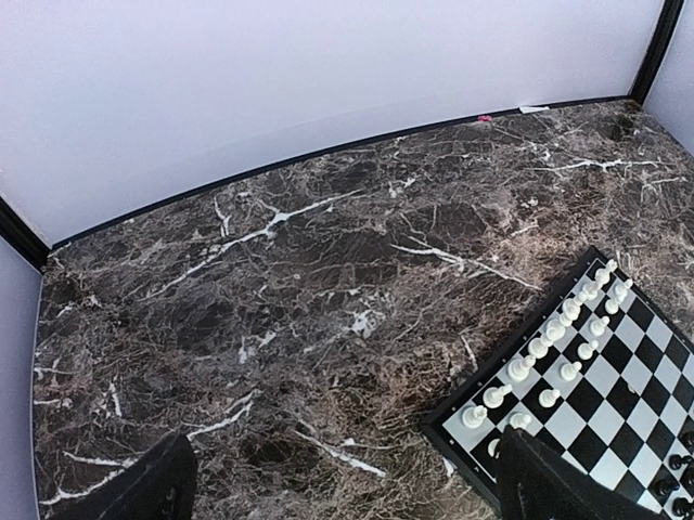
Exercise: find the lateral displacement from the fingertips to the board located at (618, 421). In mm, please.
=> 250 right
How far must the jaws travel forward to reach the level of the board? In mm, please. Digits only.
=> 106
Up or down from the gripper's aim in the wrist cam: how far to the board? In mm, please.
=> 145 down
